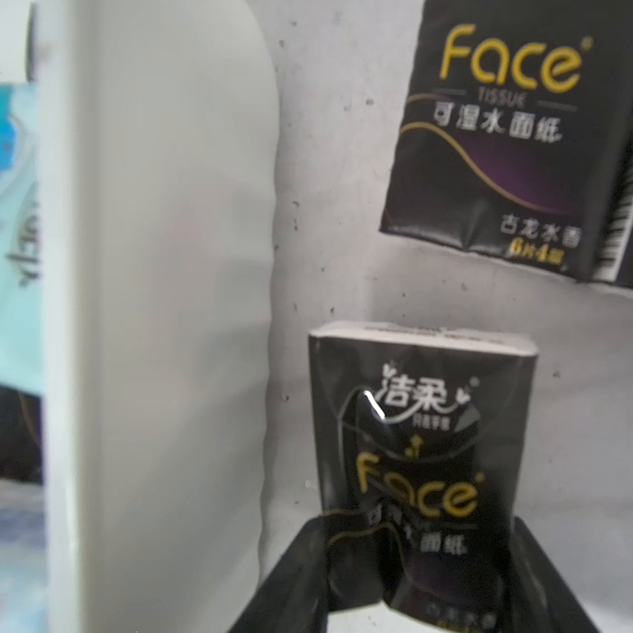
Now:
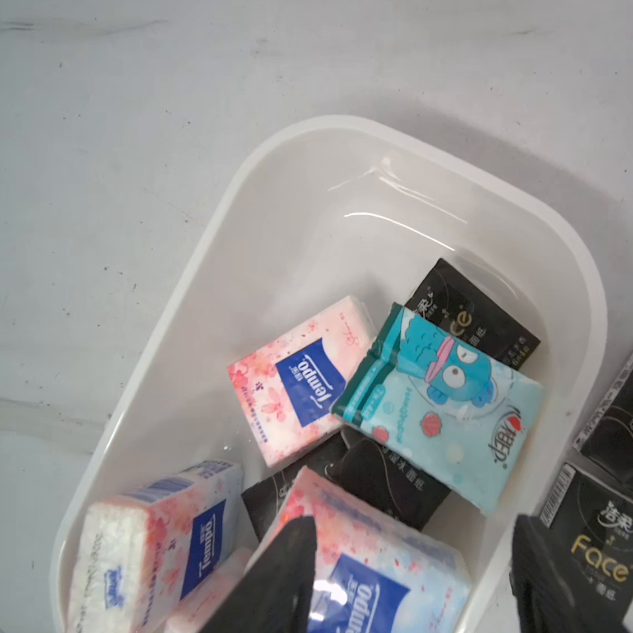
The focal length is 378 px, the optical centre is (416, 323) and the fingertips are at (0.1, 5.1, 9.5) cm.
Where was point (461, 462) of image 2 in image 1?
out of view
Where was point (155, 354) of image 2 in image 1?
out of view
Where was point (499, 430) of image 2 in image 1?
[29, 215]
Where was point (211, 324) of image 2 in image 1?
out of view
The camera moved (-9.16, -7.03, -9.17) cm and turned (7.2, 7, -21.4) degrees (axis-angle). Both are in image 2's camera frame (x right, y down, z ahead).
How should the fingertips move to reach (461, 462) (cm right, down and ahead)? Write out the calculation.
Same point in image 1: out of view, so can't triangulate
Depth by eye ≈ 14.3 cm
Right of the camera ≈ 1.7 cm
Down from the camera ≈ 4.9 cm
From the fingertips = (right, down, depth) − fingertips = (1.7, 4.9, 14.3) − (0.1, 5.1, 9.5) = (1.6, -0.2, 4.8) cm
Between the fingers? no
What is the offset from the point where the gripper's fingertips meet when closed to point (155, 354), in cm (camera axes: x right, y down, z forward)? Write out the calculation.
Same point in image 1: out of view, so can't triangulate
Depth by eye ≈ 15.6 cm
Right of the camera = (x − centre x) × depth ÷ focal length = (155 − 416) × 15.6 ÷ 378 = -10.8 cm
Down from the camera = (y − centre y) × depth ÷ focal length = (354 − 323) × 15.6 ÷ 378 = 1.3 cm
From the fingertips = (right, down, depth) − fingertips = (-10.8, 1.3, 15.6) − (0.1, 5.1, 9.5) = (-10.9, -3.8, 6.1) cm
Between the fingers? no
